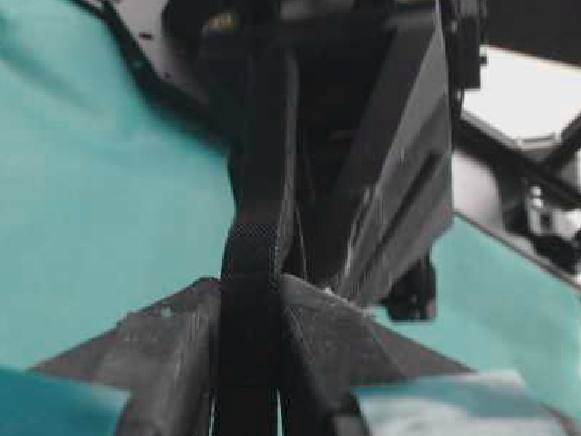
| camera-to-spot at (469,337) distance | 0.66 m |
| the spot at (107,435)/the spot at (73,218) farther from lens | The spot at (73,218) |
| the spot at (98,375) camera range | 0.10 m |
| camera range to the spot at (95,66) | 0.63 m |
